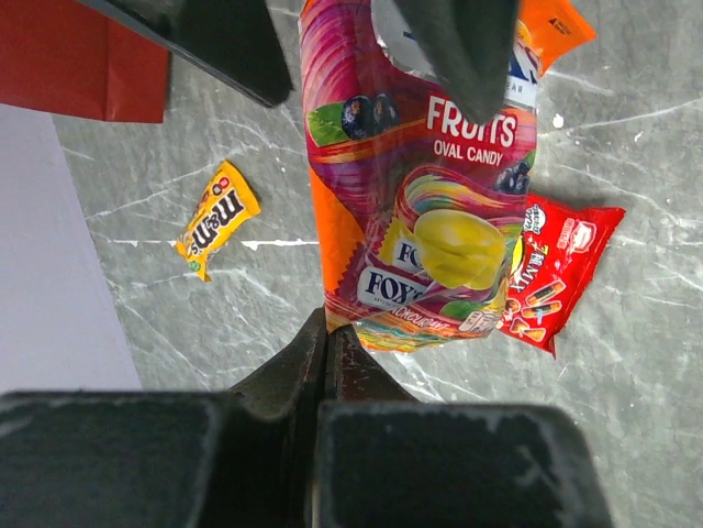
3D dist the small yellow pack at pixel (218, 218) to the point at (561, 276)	30 cm
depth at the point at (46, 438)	3 cm
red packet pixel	(555, 270)
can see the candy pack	true
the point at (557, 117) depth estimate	28 cm
